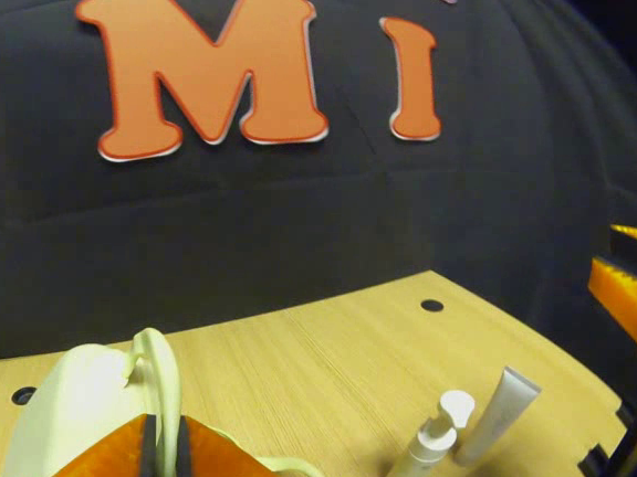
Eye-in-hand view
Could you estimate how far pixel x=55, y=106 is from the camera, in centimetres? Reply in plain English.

24.9 centimetres, roughly.

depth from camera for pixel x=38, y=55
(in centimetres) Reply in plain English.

Depth: 21.6 centimetres.

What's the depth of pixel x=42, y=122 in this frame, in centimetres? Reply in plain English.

The camera is 24.8 centimetres from pixel x=42, y=122.

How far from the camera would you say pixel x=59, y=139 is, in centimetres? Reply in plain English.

Its depth is about 26.5 centimetres.

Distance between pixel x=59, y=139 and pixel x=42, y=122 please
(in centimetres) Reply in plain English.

2.8 centimetres

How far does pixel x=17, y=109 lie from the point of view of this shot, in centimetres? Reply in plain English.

Estimated at 22.7 centimetres.

